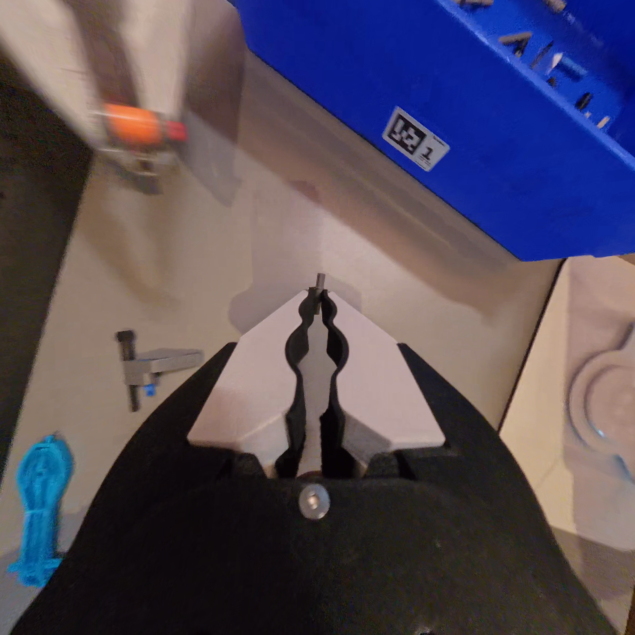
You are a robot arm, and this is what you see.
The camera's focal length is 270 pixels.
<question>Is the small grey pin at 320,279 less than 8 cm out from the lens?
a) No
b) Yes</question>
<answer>a) No</answer>
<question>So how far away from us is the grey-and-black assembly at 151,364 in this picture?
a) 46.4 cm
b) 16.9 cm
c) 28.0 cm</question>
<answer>b) 16.9 cm</answer>
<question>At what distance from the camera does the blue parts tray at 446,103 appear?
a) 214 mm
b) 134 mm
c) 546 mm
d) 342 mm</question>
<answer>b) 134 mm</answer>
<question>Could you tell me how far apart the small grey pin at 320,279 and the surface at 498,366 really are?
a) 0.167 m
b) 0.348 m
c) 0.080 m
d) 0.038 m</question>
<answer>a) 0.167 m</answer>
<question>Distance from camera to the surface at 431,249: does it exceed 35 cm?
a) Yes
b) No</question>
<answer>b) No</answer>
